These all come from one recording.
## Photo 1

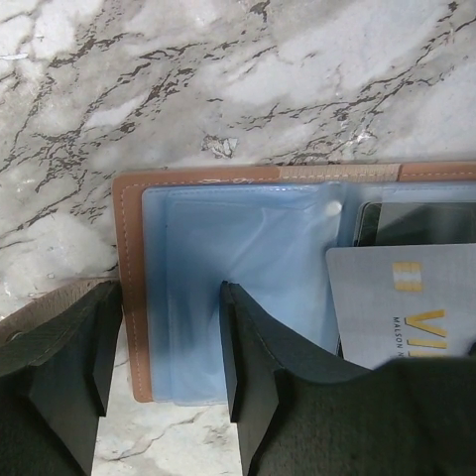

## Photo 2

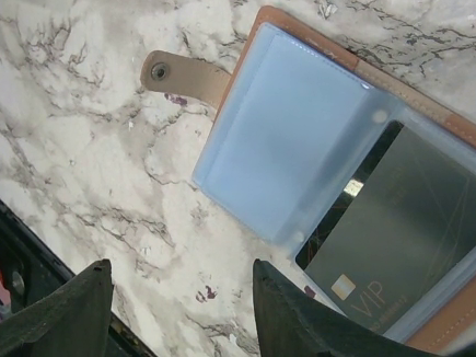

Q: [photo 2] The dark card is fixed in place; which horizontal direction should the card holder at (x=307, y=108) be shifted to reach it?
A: right
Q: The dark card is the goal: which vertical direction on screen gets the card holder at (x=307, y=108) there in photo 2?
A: down
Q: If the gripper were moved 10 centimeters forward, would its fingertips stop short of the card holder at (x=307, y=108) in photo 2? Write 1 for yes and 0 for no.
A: 0
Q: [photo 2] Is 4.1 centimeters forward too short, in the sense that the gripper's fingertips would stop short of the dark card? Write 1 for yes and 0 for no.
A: 0
